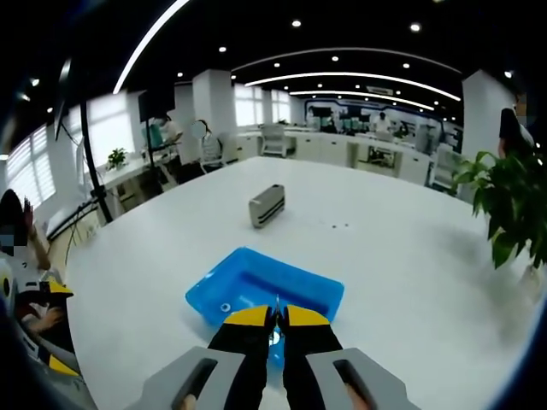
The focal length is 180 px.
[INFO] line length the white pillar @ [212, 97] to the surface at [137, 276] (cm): 420.7
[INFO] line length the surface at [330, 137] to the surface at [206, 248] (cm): 244.5
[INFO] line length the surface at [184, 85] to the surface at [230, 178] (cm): 480.9
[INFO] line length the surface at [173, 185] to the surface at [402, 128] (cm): 607.3
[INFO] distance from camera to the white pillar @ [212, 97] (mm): 3193
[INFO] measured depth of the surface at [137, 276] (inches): 10.8
